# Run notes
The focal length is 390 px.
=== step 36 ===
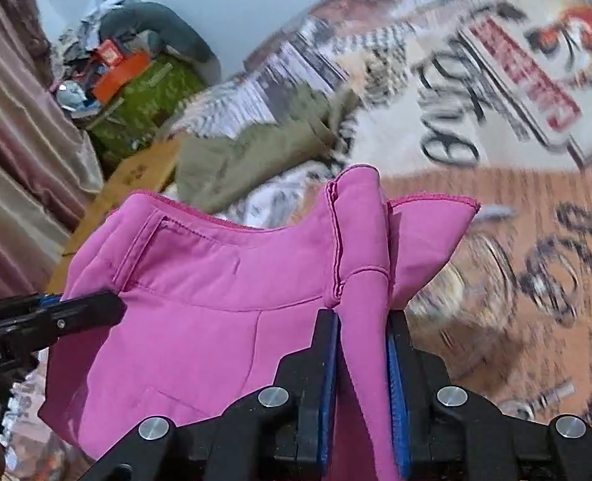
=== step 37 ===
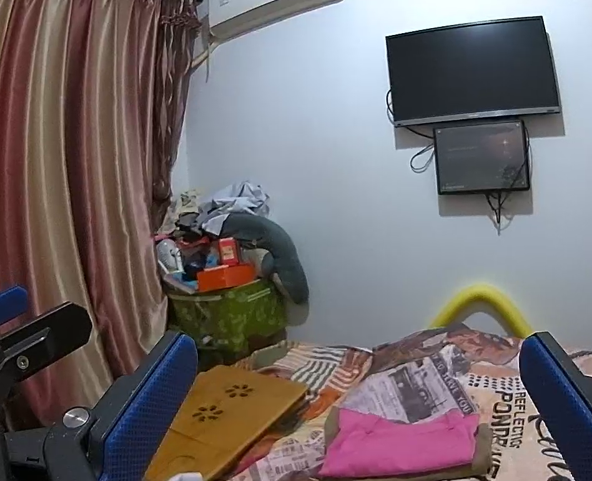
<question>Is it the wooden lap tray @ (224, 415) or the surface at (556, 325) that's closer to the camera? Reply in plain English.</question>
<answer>Of the two, the wooden lap tray @ (224, 415) and the surface at (556, 325), the one nearest the camera is the wooden lap tray @ (224, 415).</answer>
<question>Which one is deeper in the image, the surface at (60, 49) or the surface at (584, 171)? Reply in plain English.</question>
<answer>Of the surface at (584, 171) and the surface at (60, 49), the one sitting further away is the surface at (60, 49).</answer>
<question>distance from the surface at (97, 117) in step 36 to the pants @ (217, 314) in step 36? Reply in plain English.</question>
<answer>distance from the surface at (97, 117) in step 36 to the pants @ (217, 314) in step 36 is roughly 174.0 centimeters</answer>
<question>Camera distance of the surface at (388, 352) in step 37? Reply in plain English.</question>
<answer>Judging by eye, the surface at (388, 352) in step 37 is 97.8 centimeters from the camera.</answer>
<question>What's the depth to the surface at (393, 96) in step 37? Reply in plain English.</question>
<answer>In camera coordinates, the surface at (393, 96) in step 37 has a depth of 159.2 centimeters.</answer>
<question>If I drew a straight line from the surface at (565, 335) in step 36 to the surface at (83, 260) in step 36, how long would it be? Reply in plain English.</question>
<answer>The surface at (83, 260) in step 36 lies at a distance from the surface at (565, 335) in step 36 of about 29.7 centimeters.</answer>
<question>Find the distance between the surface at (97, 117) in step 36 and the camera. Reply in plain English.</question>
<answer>Seen from the camera, the surface at (97, 117) in step 36 lies at a depth of 155.4 centimeters.</answer>
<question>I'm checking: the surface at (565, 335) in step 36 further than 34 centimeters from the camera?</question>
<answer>No</answer>
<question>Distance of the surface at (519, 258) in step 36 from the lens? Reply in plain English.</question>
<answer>The camera's distance to the surface at (519, 258) in step 36 comes out to 23.3 centimeters.</answer>
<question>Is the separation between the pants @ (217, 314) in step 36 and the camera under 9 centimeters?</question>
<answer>No</answer>
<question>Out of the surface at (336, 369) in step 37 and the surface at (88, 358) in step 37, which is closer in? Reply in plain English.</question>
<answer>Of the surface at (336, 369) in step 37 and the surface at (88, 358) in step 37, nearest the camera position is the surface at (336, 369) in step 37.</answer>
